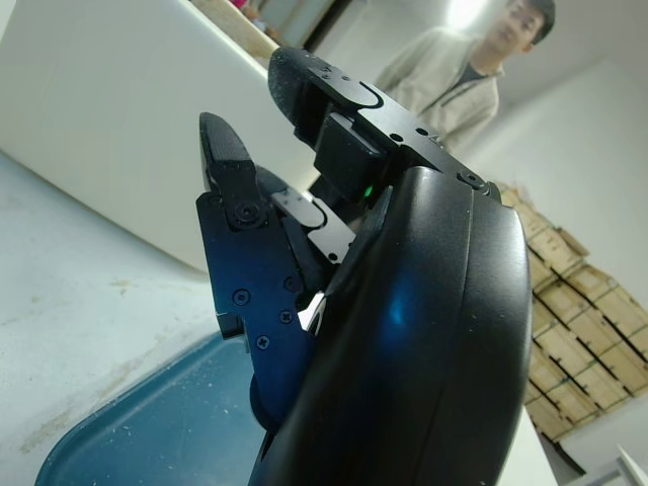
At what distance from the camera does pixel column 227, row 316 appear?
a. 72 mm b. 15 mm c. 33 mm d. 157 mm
a. 72 mm
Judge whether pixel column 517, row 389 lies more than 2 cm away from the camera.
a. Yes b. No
a. Yes
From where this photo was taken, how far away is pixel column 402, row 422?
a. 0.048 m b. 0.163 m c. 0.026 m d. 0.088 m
a. 0.048 m
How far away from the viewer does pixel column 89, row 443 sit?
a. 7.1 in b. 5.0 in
b. 5.0 in
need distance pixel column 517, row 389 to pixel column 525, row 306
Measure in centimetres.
1.6 cm
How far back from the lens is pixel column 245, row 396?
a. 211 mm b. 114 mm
a. 211 mm
